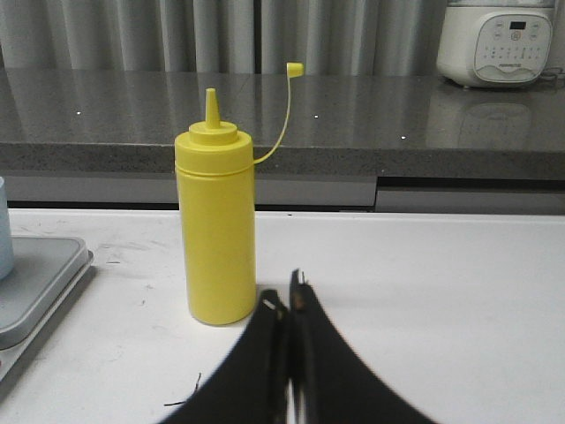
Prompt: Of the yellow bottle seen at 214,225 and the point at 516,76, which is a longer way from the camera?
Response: the point at 516,76

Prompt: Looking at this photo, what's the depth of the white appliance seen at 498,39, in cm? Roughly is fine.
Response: approximately 85 centimetres

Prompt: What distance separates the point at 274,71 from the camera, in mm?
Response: approximately 1144 millimetres

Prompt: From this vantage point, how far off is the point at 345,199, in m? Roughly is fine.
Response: approximately 0.60 metres

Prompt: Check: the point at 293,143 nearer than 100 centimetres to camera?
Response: yes

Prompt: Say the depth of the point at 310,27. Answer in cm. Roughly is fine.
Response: approximately 109 centimetres

